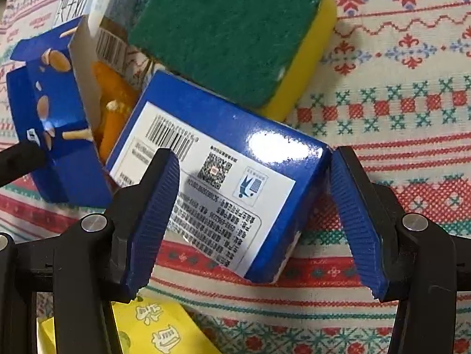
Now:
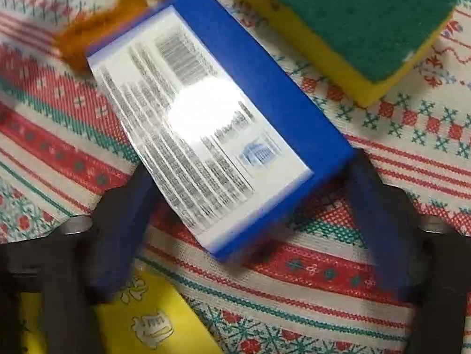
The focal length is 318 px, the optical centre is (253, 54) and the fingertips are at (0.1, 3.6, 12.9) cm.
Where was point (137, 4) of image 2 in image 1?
[109, 113]
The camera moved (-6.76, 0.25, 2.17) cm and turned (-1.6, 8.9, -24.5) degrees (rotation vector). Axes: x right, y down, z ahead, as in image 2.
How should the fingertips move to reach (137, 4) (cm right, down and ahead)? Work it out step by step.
Match in image 1: (109, 113)
Lens distortion: too large to triangulate
Depth by eye ≈ 14.2 cm
Right of the camera ≈ -5.5 cm
Down from the camera ≈ -2.4 cm
Offset = (right, down, depth) - fingertips = (-5.5, -2.4, 14.2) - (0.1, 3.6, 12.9) = (-5.6, -6.0, 1.3) cm
Would closing now pinch that exact spot? no
